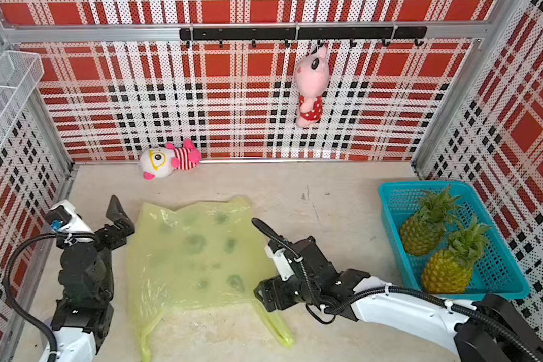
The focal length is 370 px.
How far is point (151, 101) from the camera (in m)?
1.108
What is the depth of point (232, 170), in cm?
122.8
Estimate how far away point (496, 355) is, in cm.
43.6
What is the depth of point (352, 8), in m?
0.891
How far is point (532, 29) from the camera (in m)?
0.817
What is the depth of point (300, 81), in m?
0.935
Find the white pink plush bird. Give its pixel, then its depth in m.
(156, 163), 1.142 m
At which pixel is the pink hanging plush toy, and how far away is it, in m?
(310, 74), 0.923 m
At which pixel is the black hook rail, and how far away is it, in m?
(252, 35), 0.899 m
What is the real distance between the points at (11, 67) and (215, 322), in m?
0.804
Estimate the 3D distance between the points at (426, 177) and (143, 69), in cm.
96.8
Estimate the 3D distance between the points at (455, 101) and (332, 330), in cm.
72.8
